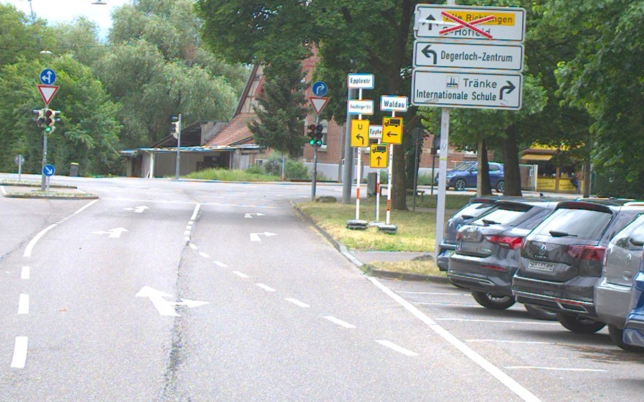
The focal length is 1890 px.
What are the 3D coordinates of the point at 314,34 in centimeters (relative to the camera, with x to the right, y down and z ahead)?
(-23, -486, 5554)

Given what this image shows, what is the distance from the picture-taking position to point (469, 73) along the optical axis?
30231mm

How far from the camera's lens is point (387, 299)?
2367 cm

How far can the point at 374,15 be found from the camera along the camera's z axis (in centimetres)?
6161

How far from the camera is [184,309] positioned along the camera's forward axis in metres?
22.0

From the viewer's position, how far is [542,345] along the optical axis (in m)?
18.1

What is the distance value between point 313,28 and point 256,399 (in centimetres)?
4312

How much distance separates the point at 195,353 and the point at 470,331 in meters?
3.43

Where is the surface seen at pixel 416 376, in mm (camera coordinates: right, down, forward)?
(742, 1369, 14839)

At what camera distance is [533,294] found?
1953cm

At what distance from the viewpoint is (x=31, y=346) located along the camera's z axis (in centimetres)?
1758

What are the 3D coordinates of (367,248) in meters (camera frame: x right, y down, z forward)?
(0.90, 0.93, 37.66)

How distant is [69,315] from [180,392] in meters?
7.45

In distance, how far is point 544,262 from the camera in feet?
63.1

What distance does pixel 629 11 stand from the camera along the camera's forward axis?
1220 inches
